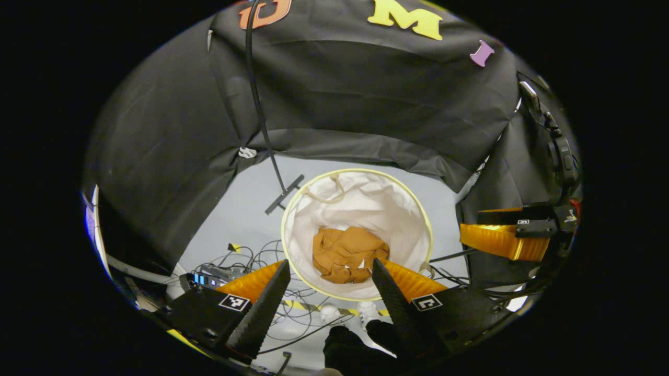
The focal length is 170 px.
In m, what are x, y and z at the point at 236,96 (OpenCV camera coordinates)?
(-0.549, -0.583, 0.645)

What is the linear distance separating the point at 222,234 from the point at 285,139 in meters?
0.76

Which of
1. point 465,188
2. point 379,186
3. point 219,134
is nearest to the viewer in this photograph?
point 379,186

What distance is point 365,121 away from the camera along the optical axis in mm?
818

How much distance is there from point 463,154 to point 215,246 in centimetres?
156.9

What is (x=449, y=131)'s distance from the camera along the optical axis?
0.72 m

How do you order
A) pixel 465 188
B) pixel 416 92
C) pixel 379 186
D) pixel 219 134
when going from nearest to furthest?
pixel 379 186
pixel 416 92
pixel 219 134
pixel 465 188

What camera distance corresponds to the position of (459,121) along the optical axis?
0.64m

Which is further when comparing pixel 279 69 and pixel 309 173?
pixel 309 173

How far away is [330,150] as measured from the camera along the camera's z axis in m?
1.01

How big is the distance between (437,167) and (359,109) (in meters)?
0.64

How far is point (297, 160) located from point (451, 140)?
0.97m

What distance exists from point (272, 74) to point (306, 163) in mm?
663

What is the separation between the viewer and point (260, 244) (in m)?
0.75

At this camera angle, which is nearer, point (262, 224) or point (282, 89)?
point (282, 89)

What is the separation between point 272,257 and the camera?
0.72 m

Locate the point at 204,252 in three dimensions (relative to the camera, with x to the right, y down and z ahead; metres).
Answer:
(-0.772, 0.400, 0.677)

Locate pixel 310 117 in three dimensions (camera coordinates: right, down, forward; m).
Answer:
(-0.149, -0.457, 0.831)

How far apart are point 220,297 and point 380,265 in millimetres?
131

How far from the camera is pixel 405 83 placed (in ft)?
1.85

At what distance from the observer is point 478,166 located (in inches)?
31.26

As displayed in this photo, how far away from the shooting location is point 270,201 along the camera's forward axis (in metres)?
0.90
